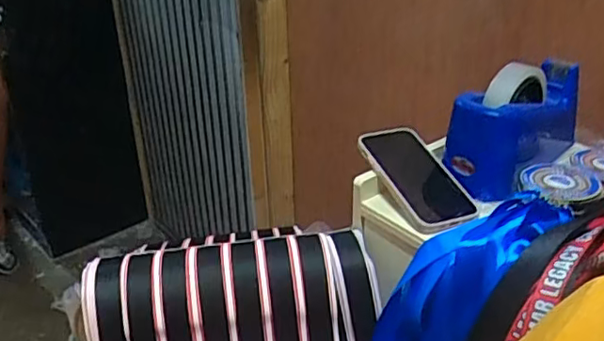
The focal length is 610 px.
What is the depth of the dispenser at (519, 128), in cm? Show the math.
Edge pixels: (577, 64), (473, 198)
True size ~ 19.7 cm
Apparent size = sqrt((577 - 473)**2 + (198 - 64)**2) = 170 px
Depth = focal length * true size / apparent size = 610 * 19.7 / 170 = 70.7 cm
